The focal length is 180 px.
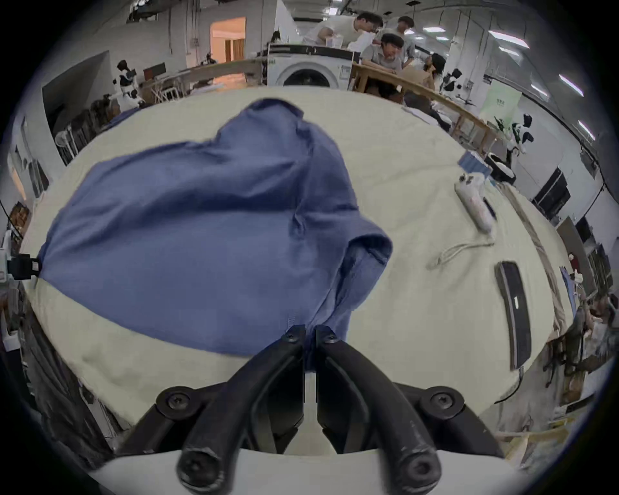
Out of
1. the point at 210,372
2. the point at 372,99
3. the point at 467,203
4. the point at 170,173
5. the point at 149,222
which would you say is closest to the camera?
the point at 210,372

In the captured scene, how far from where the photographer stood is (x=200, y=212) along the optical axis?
15.2 centimetres

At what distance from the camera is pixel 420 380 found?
0.106 meters

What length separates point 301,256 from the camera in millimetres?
143

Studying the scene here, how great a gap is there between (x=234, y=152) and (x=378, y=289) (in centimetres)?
22.1

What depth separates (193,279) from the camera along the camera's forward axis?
0.407 ft

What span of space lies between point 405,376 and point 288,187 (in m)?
0.194

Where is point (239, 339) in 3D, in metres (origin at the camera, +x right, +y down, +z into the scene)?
(-0.048, 0.063, 0.110)

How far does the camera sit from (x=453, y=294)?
0.489 ft

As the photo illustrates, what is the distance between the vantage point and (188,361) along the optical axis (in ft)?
0.328

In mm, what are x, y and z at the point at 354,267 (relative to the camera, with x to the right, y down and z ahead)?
(35, 16, 137)

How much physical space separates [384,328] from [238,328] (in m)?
0.110

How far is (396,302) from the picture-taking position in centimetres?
14.1

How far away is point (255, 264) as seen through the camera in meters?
0.136

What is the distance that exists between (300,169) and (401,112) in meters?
0.737

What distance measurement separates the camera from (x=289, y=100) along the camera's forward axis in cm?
43.1

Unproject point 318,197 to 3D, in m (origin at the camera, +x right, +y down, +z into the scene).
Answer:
(0.008, -0.046, 0.164)

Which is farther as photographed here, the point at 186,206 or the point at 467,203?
the point at 467,203

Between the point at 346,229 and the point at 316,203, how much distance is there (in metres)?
0.041

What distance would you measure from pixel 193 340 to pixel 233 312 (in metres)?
0.040

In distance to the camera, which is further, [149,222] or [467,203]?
[467,203]

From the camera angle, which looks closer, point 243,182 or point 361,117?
point 243,182

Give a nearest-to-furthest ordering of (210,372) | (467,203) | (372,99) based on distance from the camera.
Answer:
(210,372) < (467,203) < (372,99)
